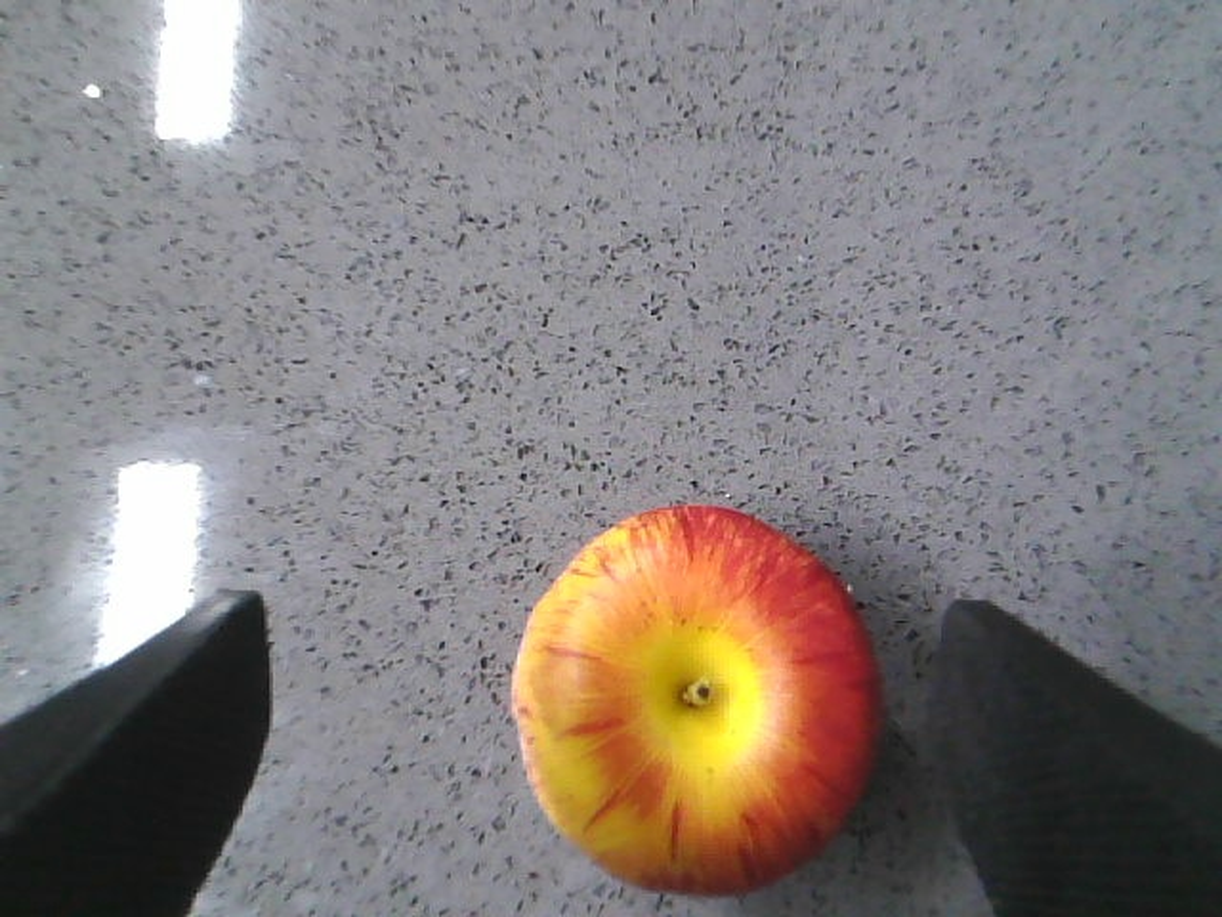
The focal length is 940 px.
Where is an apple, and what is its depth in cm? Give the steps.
Pixel: (697, 705)
Endpoints: (552, 585), (843, 820)
Size in pixels = sqrt((843 - 552)^2 + (820 - 585)^2) = 374 px
Actual size: about 6.6 cm
Distance = focal length * actual size / size in pixels = 940 * 6.6 / 374 = 16.6 cm
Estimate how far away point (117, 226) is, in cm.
27.6
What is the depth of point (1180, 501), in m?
0.234
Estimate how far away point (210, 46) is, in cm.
29.4
